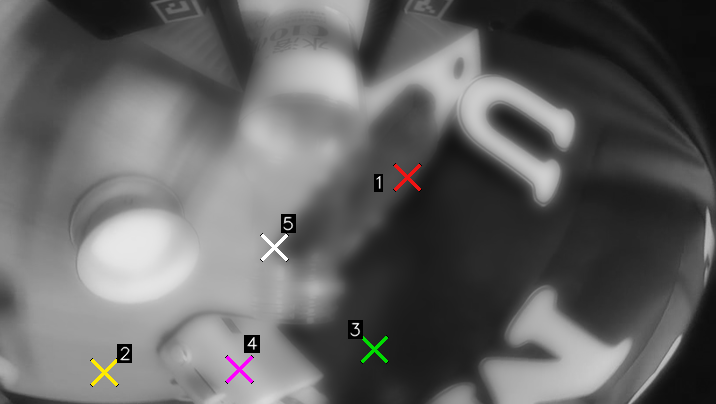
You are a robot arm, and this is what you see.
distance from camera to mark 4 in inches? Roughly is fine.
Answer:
9 inches
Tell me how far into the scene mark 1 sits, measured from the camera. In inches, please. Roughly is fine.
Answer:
17 inches
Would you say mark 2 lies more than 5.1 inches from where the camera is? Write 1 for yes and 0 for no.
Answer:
1
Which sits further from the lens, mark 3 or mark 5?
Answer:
mark 3
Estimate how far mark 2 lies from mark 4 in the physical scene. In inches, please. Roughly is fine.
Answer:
10 inches
